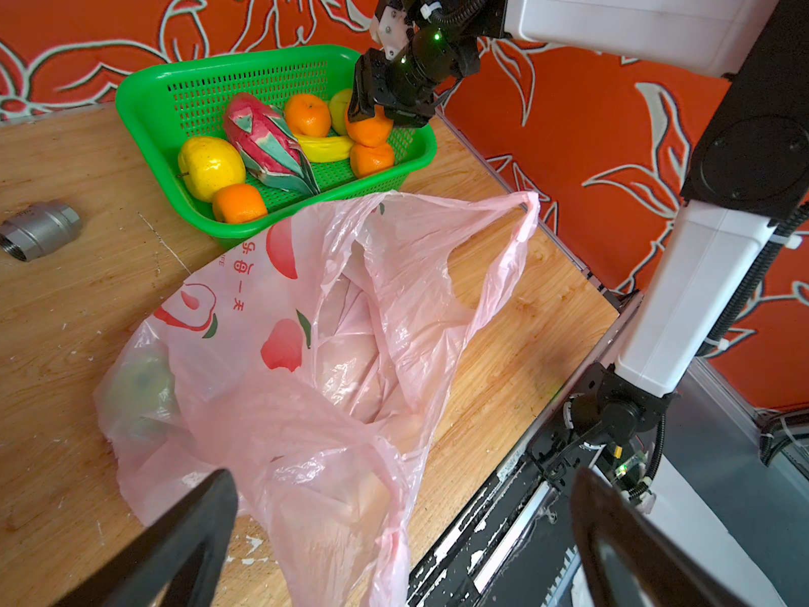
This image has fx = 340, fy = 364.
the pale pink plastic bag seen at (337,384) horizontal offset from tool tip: Left: 7.4 centimetres
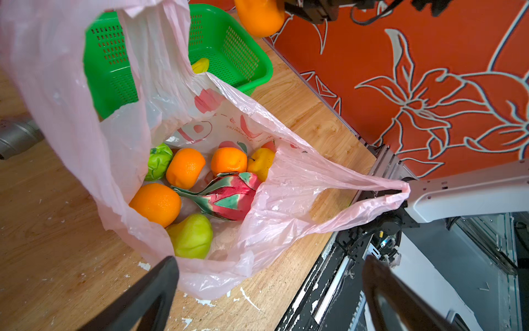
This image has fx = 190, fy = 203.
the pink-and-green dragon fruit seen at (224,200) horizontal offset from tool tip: Left: 7.3 centimetres
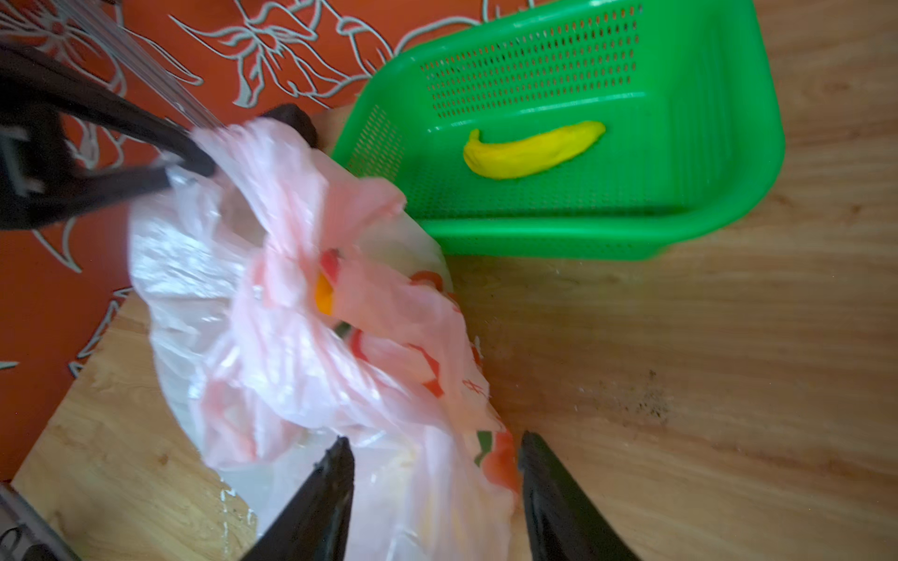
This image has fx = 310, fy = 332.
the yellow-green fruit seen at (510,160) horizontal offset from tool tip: Right: 7.5 centimetres
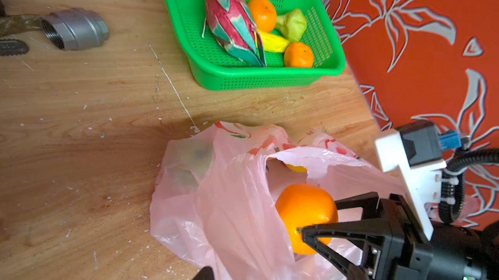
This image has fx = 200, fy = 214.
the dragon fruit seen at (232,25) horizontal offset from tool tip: Left: 8.5 centimetres
